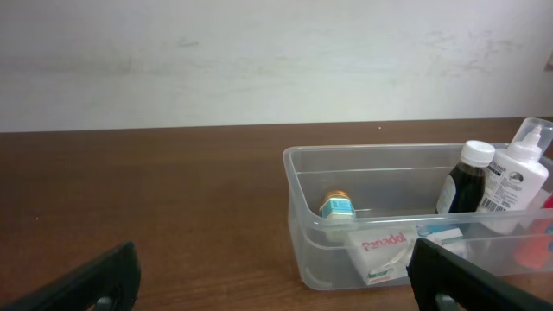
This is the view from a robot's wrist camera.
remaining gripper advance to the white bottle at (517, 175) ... 206 mm
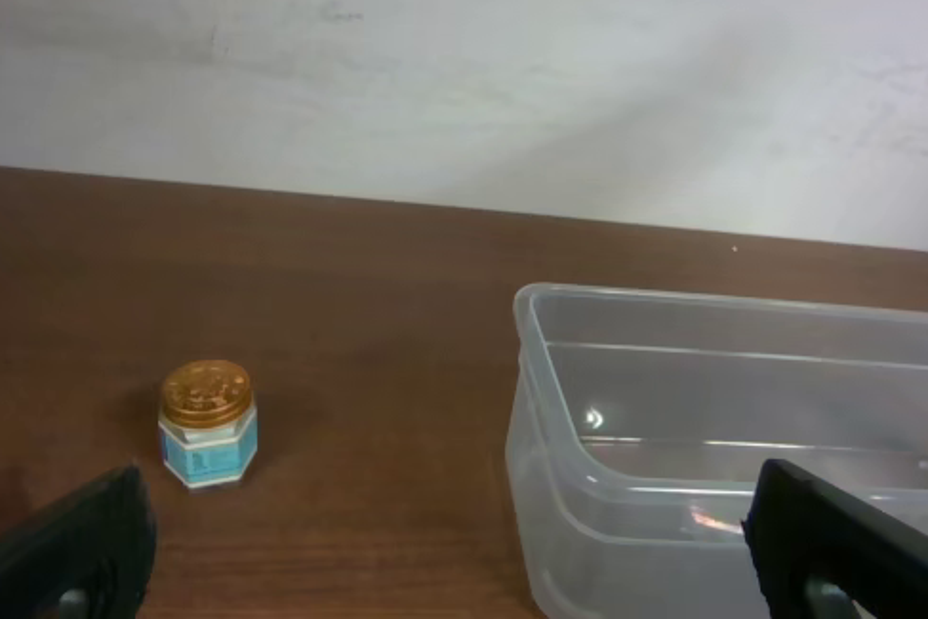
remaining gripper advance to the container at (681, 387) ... 217 mm
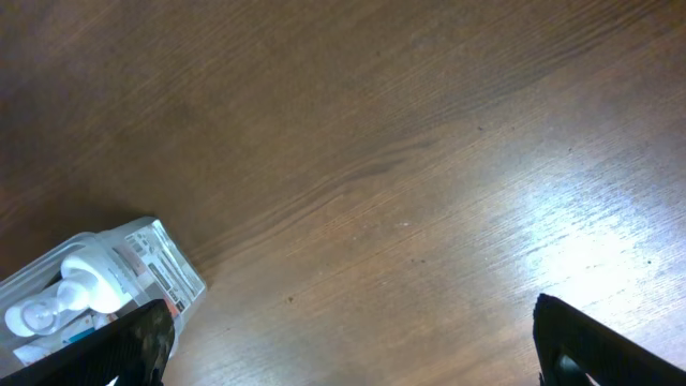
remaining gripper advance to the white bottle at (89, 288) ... 152 mm
